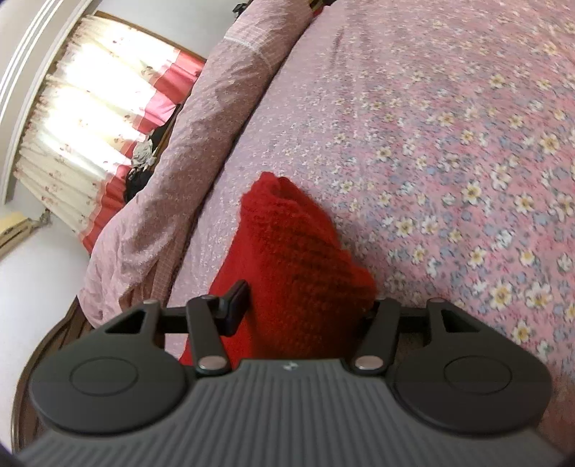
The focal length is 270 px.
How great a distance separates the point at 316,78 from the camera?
33.8 cm

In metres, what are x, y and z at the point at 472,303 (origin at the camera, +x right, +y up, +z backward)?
(0.073, -0.033, -0.087)

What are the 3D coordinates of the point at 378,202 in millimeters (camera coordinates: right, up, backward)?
(52, 13, -155)

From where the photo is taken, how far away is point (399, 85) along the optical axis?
0.172 meters

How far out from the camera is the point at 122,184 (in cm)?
224.6

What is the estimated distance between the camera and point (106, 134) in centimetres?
212.0

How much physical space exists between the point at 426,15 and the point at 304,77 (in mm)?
249

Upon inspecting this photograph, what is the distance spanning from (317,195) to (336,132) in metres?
0.062

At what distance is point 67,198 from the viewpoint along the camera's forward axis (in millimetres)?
1994

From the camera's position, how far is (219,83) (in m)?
0.575

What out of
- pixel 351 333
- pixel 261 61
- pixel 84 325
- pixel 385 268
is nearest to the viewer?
pixel 351 333

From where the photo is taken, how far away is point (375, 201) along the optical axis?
0.157 metres

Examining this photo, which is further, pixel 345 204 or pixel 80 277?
pixel 80 277

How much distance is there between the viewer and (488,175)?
0.098 m

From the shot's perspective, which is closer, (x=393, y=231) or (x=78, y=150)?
(x=393, y=231)

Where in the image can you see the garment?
(295,252)

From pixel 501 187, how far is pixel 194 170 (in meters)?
0.594

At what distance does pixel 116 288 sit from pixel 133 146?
2.281 meters
